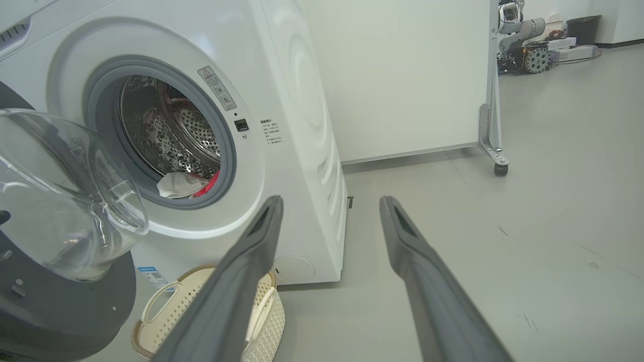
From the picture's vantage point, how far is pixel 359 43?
2.761ft

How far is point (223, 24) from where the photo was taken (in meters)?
0.360

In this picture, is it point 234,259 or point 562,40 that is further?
point 562,40

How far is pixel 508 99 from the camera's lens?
1.541 metres

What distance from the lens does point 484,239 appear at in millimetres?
669

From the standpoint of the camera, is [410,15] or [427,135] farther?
[427,135]

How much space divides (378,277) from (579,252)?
483mm

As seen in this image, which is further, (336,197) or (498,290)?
(336,197)

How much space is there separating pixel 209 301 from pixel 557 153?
1.288m

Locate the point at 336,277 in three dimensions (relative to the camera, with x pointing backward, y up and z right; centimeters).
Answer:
(-63.3, -20.3, 3.8)

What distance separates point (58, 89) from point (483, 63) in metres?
1.167

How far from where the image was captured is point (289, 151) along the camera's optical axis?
0.458 meters

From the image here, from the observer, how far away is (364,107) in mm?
957

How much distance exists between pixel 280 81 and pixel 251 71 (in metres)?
0.049

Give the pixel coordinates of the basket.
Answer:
[177,313]

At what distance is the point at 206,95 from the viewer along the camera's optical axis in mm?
438

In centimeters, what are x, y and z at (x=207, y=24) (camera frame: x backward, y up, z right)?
(-36.1, 26.2, -17.2)

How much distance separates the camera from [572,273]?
0.522 metres
